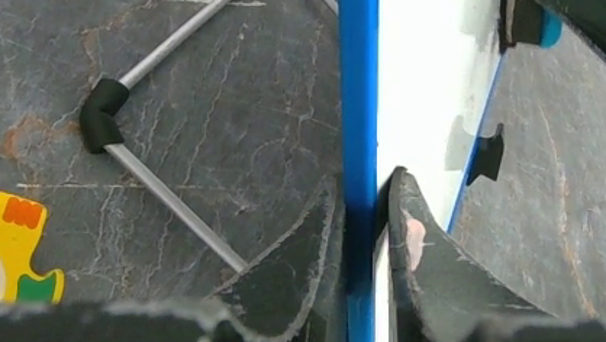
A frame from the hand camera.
Along the optical axis, the point at (18, 136) is offset behind the point at (384, 252) by 10.2 cm.
The camera sees the point at (538, 268) at a depth of 37.3 cm.
Given the point at (598, 105) and the point at (51, 241), the farther one from the lens is the point at (598, 105).
